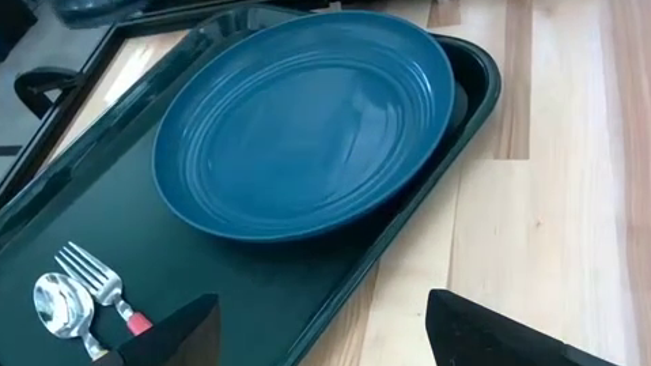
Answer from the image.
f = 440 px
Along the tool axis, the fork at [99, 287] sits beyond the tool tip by 22.5 cm.
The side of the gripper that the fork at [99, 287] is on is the left.
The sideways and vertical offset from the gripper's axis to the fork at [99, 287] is 15.7 cm left and 10.7 cm down.
